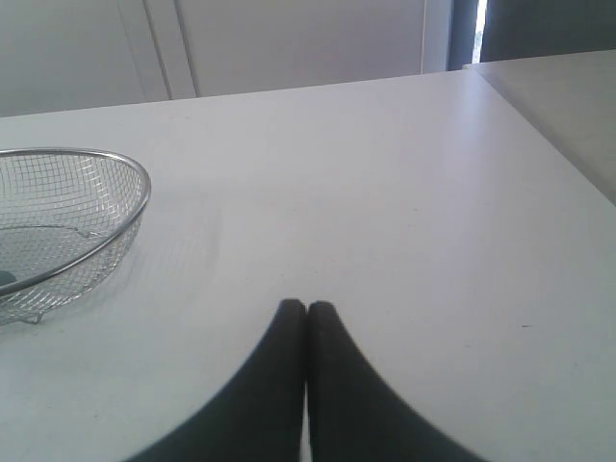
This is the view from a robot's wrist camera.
Comparing the surface at (321,130) and the surface at (443,186), the smaller distance from the camera belongs to the surface at (443,186).
The front-to-back separation from the surface at (51,154) back to the surface at (418,138) is 79mm.
From the camera's viewpoint, the farther of the surface at (409,371) and the surface at (401,428) is the surface at (409,371).
The distance from the camera to the surface at (393,286) is 346mm.
The estimated distance from the surface at (418,138) to the surface at (321,130) is 114mm.
